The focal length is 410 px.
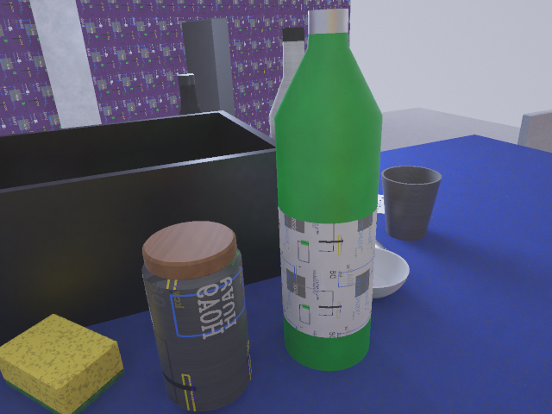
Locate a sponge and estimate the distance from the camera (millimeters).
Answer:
(61, 365), 356 millimeters

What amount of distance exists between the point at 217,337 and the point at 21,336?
210mm

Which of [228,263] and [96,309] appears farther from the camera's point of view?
[96,309]

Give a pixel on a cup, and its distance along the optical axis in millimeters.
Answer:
[409,200], 582 millimeters

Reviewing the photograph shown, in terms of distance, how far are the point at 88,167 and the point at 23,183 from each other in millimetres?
98

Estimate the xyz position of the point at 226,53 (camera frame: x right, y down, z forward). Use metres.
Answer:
(-0.190, -0.586, 1.573)

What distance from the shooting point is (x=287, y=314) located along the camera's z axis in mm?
393

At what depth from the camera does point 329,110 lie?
0.299 m

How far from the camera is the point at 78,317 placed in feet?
1.503

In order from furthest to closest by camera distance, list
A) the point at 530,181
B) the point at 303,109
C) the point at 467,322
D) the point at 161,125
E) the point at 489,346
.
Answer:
1. the point at 530,181
2. the point at 161,125
3. the point at 467,322
4. the point at 489,346
5. the point at 303,109

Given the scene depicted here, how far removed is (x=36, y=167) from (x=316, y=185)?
0.528 metres

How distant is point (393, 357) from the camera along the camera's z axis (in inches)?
15.83

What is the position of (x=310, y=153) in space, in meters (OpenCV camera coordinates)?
(0.026, -0.041, 0.309)

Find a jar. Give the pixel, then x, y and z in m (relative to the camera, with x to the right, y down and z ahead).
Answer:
(198, 313), at (-0.058, 0.080, 0.308)

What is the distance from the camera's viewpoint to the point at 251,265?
1.708ft

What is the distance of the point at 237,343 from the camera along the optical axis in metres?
0.341

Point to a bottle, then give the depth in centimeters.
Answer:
[328, 199], 32.0 centimeters

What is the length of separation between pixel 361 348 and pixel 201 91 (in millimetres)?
1651

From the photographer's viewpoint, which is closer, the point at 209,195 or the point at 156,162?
the point at 209,195

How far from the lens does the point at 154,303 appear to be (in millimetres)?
314

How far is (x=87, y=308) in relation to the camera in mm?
458
